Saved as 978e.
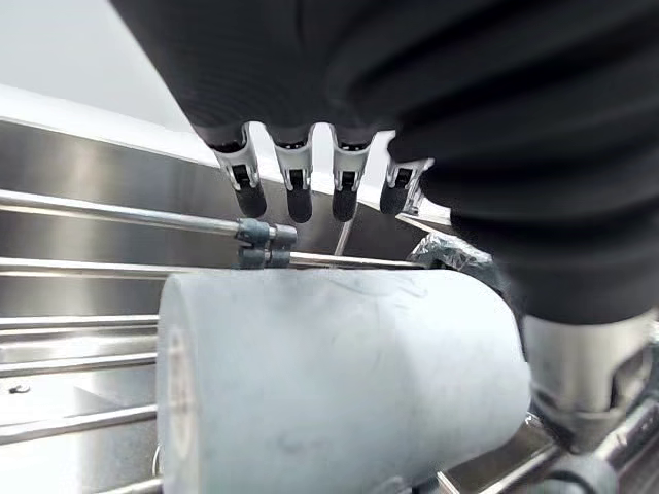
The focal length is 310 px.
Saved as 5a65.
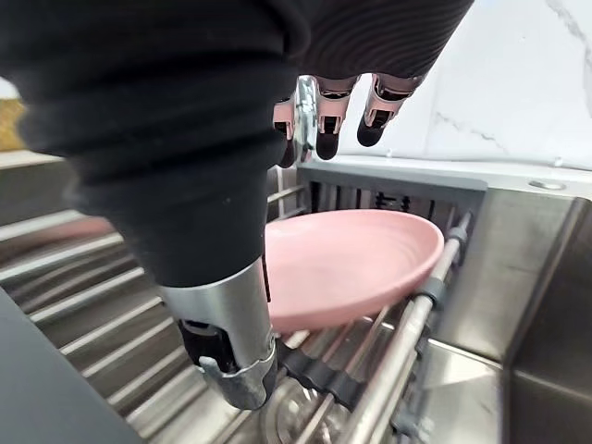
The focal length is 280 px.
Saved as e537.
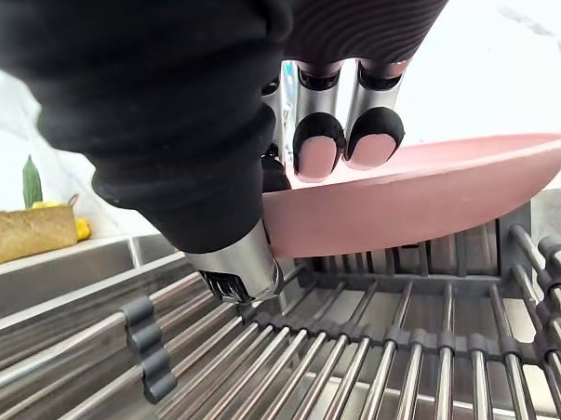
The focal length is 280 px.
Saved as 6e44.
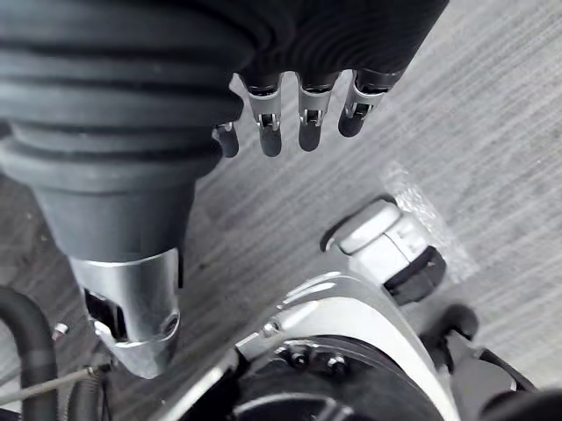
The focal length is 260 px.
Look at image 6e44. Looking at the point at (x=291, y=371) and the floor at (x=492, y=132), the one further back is the floor at (x=492, y=132).
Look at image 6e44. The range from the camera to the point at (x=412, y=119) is 56 centimetres.
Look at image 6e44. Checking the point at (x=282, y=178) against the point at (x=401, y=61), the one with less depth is the point at (x=401, y=61).
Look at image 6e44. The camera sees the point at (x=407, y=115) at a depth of 57 centimetres.
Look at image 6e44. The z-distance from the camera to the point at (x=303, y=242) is 63 centimetres.
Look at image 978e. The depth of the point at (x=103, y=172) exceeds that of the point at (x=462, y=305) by 21 centimetres.
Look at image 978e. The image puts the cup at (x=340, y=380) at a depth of 8 centimetres.
